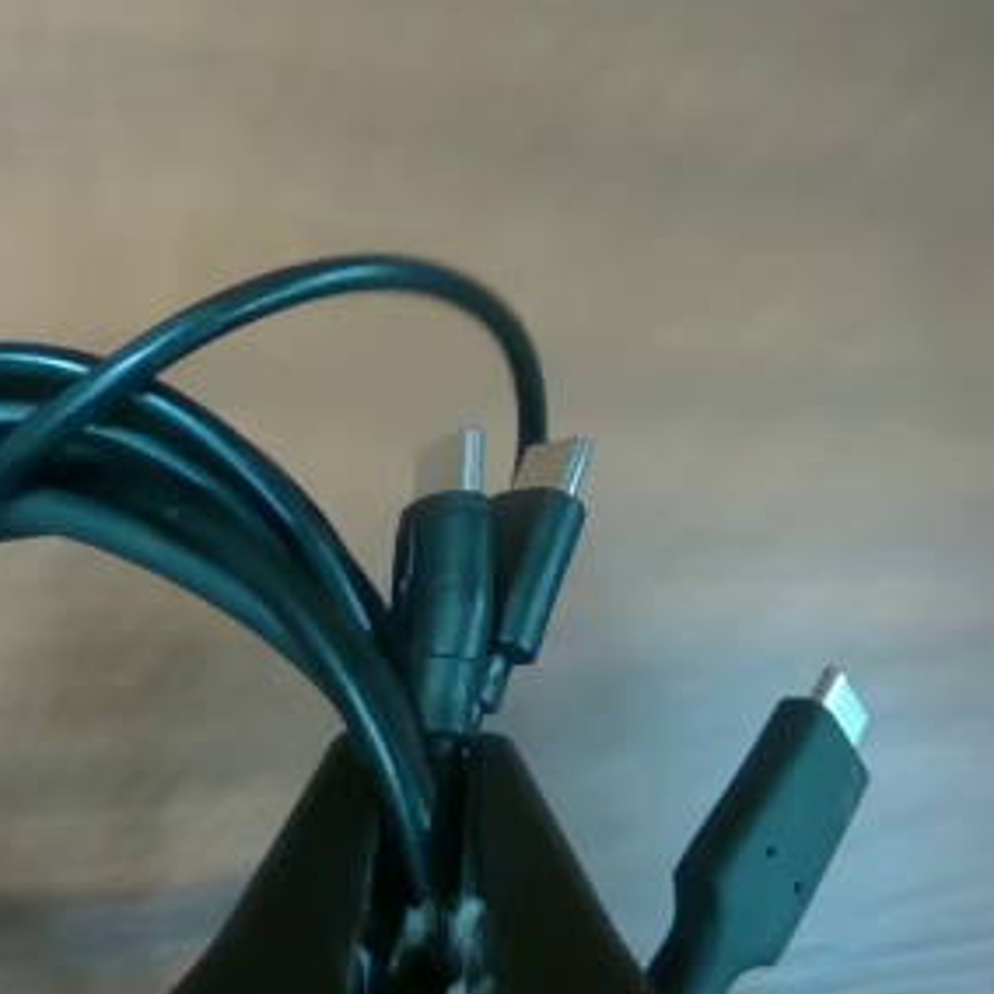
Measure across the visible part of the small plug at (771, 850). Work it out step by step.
Physical size ~ 1.3 cm
Endpoints: (710, 819), (819, 874)
Size in the image = sqrt((819 - 710)**2 + (874 - 819)**2) = 122 px
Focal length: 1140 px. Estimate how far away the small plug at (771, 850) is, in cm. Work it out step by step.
Distance from the camera = focal length * physical size / size in the image = 1140 * 1.3 / 122 = 12.1 cm
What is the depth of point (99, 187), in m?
0.203
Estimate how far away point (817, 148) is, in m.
0.273
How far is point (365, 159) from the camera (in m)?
0.225
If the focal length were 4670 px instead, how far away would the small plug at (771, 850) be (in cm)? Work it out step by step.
Distance from the camera = focal length * physical size / size in the image = 4670 * 1.3 / 122 = 49.8 cm
